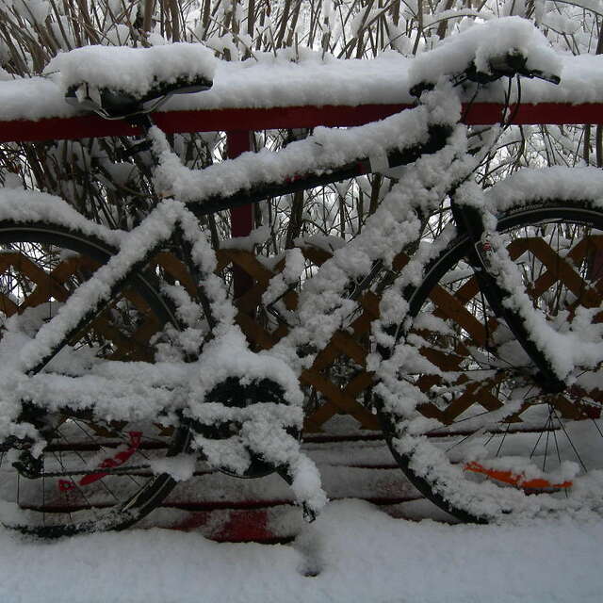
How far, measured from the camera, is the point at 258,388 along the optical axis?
143cm

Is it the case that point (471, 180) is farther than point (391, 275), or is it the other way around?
point (391, 275)

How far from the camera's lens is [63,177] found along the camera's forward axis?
1.83m

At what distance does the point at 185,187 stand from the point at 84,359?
0.55 metres

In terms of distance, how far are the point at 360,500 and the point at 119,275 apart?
98 centimetres

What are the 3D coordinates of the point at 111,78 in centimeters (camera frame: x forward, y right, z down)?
(123, -41, -48)

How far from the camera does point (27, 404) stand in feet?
4.52

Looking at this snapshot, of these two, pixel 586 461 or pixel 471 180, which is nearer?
pixel 471 180

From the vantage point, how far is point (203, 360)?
4.70 ft

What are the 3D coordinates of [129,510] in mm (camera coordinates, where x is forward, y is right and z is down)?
(1606, -482, 585)

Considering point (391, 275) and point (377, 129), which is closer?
point (377, 129)

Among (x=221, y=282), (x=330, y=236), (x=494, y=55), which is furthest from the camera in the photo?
(x=330, y=236)

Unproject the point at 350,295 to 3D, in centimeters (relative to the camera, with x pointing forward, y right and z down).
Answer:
(153, 13, -2)

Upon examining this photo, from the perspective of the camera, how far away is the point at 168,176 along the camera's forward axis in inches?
53.7

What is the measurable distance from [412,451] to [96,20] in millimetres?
1692

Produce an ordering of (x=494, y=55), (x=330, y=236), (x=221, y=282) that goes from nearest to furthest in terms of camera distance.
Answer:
(x=494, y=55) < (x=221, y=282) < (x=330, y=236)

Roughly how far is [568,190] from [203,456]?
1199 mm

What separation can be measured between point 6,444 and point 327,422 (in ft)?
3.57

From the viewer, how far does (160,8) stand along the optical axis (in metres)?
1.83

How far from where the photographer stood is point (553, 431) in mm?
1963

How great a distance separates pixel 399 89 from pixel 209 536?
1.34 m

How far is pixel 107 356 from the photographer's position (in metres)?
1.88

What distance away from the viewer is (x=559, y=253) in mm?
1832
